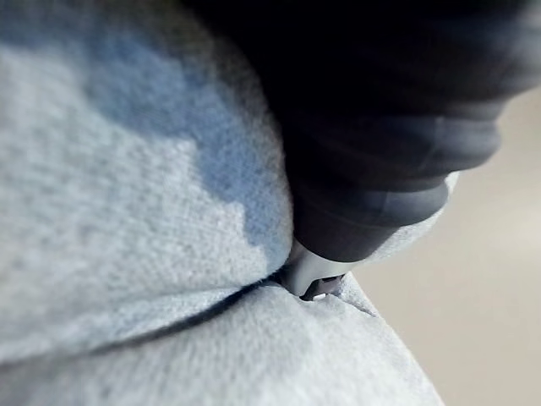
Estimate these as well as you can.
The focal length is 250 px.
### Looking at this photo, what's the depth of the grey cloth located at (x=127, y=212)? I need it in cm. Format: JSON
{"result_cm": 5.1}

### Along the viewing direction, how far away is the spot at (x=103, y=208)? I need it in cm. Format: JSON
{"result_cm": 4.9}

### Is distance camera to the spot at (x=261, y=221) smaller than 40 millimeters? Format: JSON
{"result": false}

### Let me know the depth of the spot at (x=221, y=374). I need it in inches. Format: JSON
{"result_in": 2.4}

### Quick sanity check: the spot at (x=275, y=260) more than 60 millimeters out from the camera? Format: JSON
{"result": true}

